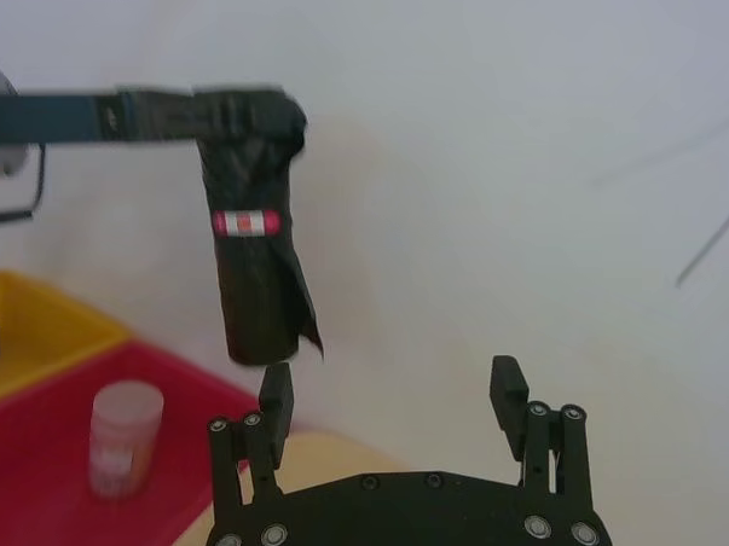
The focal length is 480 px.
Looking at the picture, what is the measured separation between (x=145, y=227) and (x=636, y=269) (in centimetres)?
41.5

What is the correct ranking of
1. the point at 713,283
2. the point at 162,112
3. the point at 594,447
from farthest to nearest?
the point at 594,447, the point at 713,283, the point at 162,112

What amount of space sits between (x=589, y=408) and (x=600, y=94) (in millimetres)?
219

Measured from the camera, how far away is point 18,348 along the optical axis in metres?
0.485

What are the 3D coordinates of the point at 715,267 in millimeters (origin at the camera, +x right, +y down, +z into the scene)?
(224, -3, 296)

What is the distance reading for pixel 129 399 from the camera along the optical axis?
36.9cm

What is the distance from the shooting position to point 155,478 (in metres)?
0.402

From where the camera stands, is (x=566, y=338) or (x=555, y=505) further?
(x=566, y=338)

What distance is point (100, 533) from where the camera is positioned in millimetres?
350

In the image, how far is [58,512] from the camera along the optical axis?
0.354m

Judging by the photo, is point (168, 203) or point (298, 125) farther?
point (168, 203)

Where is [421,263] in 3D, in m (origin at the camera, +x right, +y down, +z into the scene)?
(0.044, -0.007, 0.368)

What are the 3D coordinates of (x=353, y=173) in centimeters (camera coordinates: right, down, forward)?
(-0.8, -7.8, 37.1)

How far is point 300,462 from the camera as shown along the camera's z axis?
1.338ft

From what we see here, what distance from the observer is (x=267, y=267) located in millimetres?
249

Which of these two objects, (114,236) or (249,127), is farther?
(114,236)

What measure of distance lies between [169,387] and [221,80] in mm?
278

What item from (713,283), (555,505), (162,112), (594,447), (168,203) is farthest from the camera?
(168,203)

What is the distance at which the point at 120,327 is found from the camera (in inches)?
18.60

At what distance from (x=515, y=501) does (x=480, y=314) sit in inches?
10.21

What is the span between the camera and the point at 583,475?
0.128 m

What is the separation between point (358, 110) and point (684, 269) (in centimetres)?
25.2

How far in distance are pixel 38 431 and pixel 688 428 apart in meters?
0.487
